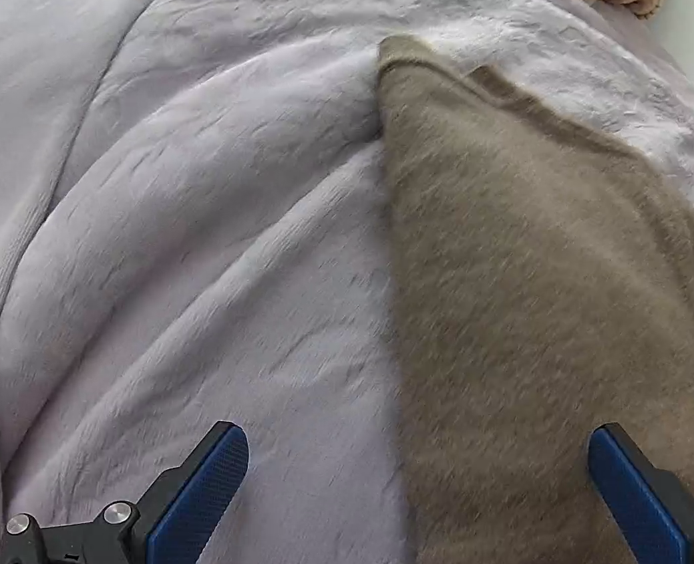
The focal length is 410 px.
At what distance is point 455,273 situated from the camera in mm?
124

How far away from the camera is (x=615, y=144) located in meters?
0.174

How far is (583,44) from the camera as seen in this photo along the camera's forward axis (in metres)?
0.265

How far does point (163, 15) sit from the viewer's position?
18.5 centimetres

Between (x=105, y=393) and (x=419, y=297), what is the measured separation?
102mm

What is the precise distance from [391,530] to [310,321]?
7.2 cm

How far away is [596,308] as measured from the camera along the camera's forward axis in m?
0.115

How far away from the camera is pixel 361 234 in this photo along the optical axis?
15.5 centimetres

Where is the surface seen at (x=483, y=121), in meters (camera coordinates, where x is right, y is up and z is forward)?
(0.056, 0.070, 0.160)

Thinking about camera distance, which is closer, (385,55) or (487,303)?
(487,303)

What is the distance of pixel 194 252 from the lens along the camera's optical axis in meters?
0.131

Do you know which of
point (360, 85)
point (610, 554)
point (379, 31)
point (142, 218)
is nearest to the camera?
point (610, 554)

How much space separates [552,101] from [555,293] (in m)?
0.179

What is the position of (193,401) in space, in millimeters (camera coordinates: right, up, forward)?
(-47, -34, 113)

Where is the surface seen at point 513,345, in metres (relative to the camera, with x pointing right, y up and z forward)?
(0.047, -0.018, 0.110)

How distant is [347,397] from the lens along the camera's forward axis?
12.7 centimetres

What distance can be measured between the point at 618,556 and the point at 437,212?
12.7 centimetres

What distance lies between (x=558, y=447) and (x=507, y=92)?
17.0cm

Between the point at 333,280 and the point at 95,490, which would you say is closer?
the point at 95,490

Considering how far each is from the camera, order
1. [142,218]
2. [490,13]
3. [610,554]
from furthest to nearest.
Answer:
[490,13]
[142,218]
[610,554]

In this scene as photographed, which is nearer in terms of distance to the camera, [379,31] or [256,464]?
[256,464]

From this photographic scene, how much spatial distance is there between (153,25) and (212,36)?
4.1 centimetres

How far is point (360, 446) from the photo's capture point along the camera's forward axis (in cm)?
12.0
